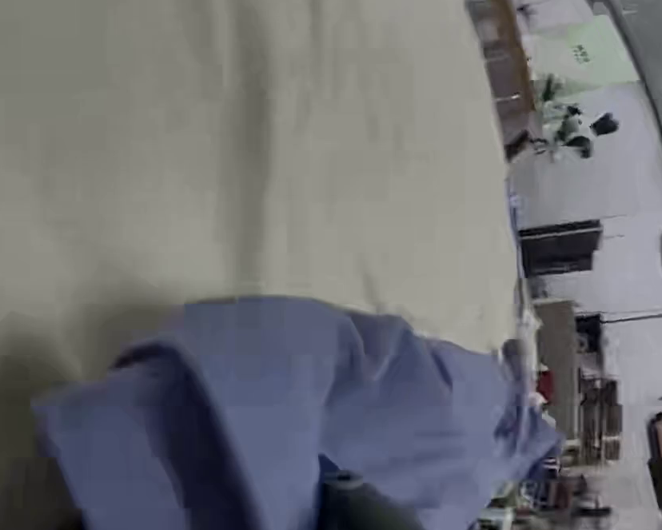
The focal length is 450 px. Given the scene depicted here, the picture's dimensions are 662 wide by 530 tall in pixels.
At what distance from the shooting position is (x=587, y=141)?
12.414ft

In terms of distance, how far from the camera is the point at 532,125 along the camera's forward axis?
406.7 cm

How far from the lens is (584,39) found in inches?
181.85

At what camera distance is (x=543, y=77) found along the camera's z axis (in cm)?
453.9

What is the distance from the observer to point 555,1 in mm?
5646

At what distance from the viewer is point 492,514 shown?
213.0 centimetres
